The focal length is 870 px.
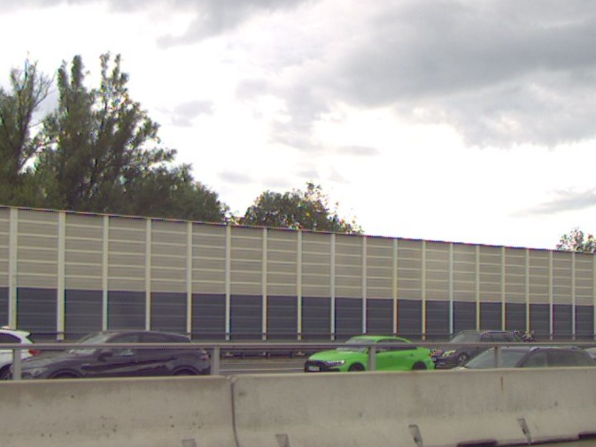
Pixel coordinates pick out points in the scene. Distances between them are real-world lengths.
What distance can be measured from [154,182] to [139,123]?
13.1ft

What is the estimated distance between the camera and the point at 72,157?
55140 millimetres

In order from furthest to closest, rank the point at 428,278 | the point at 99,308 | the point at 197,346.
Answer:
the point at 428,278 → the point at 99,308 → the point at 197,346

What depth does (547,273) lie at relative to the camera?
2068 inches

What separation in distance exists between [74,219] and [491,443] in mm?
27976

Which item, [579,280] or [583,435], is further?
[579,280]

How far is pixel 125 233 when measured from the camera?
3623cm

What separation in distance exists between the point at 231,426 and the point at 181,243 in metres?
30.5

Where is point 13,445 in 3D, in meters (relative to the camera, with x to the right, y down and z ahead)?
(-2.23, 1.67, 6.52)

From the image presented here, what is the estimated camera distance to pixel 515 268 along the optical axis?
5096cm

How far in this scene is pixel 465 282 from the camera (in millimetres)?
48412

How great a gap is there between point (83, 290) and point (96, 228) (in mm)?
2562

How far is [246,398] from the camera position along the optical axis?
7.96 meters

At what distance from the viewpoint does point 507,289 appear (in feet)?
165

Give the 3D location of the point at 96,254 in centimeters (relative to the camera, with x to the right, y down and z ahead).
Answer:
(-834, 120, 3532)

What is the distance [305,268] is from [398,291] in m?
5.92

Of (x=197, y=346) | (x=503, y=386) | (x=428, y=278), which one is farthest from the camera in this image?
(x=428, y=278)

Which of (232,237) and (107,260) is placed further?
(232,237)

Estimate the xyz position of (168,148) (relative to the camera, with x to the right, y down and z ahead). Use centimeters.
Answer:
(-959, -532, 6423)

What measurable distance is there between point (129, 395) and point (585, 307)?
5079 cm

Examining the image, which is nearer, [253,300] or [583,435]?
[583,435]

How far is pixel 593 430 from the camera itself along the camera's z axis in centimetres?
1057

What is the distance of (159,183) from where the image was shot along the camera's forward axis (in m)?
55.4
